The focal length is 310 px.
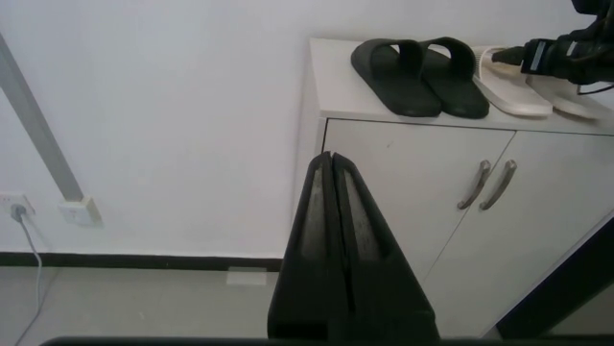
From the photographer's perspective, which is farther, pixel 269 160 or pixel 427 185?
pixel 269 160

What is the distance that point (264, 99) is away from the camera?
0.43 meters

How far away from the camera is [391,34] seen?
39.0cm

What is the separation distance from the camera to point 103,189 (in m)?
0.51

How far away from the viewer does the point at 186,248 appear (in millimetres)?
617

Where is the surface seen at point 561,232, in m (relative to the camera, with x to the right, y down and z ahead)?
(0.294, 0.063, 0.350)

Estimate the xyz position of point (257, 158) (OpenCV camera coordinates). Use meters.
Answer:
(-0.073, -0.029, 0.486)

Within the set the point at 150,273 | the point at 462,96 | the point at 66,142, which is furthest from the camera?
the point at 150,273

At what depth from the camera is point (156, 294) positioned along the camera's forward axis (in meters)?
0.61

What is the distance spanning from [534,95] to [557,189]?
10.4 centimetres

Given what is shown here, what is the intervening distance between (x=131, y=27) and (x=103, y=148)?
19.3 cm

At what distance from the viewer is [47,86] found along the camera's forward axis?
15.72 inches

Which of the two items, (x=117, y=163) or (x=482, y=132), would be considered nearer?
(x=482, y=132)

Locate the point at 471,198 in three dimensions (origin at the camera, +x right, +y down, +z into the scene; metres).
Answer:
(0.160, 0.021, 0.296)

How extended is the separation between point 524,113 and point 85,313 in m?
0.74

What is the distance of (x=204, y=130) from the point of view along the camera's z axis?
1.481 ft

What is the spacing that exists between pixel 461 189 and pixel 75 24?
46.1 centimetres

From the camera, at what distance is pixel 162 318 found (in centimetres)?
58.5

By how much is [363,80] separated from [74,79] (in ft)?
1.21

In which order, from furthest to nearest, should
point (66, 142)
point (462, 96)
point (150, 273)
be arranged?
1. point (150, 273)
2. point (66, 142)
3. point (462, 96)

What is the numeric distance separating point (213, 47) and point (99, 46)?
0.446ft

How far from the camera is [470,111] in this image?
245 mm

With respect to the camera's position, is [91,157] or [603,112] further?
[91,157]
